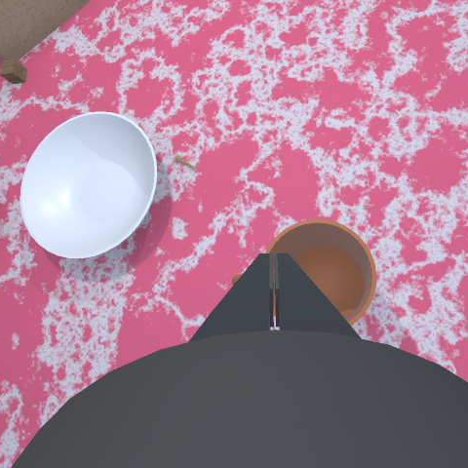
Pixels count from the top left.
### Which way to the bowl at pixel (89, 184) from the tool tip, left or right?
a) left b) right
a)

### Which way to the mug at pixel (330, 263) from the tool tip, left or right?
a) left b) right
b)

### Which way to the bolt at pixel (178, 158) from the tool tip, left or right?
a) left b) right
a)

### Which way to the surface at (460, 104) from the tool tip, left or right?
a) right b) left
a)

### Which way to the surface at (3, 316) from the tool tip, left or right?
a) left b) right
a)

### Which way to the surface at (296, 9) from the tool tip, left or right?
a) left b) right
b)

